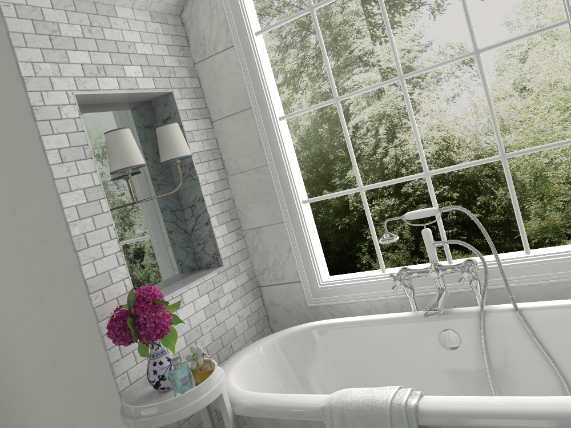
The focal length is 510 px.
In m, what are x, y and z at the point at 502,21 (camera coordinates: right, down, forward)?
(2.94, -2.60, 6.76)

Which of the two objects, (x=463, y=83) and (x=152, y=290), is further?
(x=463, y=83)

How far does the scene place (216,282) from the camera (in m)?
3.00

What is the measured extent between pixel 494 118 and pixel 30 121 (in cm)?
215

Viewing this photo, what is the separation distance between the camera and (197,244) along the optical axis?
314 centimetres

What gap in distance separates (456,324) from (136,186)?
184 centimetres

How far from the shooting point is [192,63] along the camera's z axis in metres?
3.18

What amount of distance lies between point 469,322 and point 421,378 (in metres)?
0.39

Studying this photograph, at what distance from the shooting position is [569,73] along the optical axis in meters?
6.53

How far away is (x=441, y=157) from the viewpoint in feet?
24.8

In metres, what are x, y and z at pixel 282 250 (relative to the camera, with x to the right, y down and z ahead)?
(-0.02, 0.23, 3.18)

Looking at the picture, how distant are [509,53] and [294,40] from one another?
3341 mm

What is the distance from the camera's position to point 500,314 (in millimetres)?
2325

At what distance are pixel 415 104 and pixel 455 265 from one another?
554 cm

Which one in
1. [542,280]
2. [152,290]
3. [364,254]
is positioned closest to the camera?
[152,290]

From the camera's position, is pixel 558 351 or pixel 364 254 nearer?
pixel 558 351

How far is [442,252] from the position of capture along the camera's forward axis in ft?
25.9

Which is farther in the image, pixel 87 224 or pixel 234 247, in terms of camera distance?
pixel 234 247

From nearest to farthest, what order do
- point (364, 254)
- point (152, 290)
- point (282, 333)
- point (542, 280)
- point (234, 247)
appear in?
1. point (152, 290)
2. point (542, 280)
3. point (282, 333)
4. point (234, 247)
5. point (364, 254)

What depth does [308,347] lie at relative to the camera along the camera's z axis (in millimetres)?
2810

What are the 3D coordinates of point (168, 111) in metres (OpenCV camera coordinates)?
(-0.71, -0.62, 3.02)

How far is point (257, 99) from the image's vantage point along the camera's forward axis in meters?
3.02

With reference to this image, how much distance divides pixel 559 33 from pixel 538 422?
21.0ft
